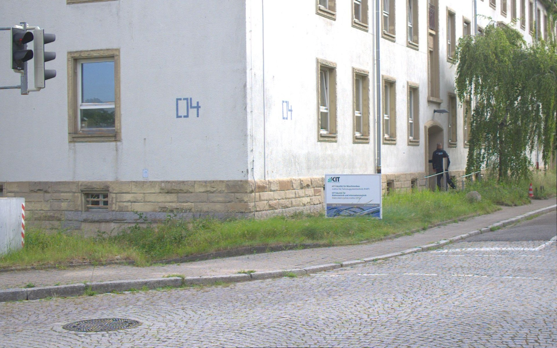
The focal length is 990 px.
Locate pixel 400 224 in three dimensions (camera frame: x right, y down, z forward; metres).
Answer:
(2.68, 1.17, 21.56)

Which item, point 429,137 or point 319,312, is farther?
point 429,137

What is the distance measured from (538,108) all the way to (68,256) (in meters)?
27.9

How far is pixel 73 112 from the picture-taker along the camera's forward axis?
25.1 metres

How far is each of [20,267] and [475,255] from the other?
747 cm

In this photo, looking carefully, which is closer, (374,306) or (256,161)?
(374,306)

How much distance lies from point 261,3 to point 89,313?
1379 cm

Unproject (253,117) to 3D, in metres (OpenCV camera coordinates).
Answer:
(-0.53, -1.22, 23.01)

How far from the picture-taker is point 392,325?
945 cm

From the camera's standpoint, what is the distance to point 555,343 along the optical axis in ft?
27.6

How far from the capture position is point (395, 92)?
33.8 m

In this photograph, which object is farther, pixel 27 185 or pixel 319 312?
pixel 27 185

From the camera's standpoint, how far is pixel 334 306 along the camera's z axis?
426 inches

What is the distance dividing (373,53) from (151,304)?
20.5 m

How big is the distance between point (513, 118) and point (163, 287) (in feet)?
99.6

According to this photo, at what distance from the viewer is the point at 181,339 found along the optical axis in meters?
8.93

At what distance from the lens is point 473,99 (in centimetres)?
4150

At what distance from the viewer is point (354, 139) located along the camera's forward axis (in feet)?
95.8

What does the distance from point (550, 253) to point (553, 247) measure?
1.16 meters

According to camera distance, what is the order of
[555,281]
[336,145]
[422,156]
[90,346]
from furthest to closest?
[422,156]
[336,145]
[555,281]
[90,346]

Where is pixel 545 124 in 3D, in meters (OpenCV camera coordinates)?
(10.59, -1.80, 39.13)

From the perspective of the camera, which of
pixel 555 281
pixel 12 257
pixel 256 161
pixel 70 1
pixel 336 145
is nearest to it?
pixel 555 281

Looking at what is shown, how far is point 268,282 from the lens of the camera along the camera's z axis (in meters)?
14.2
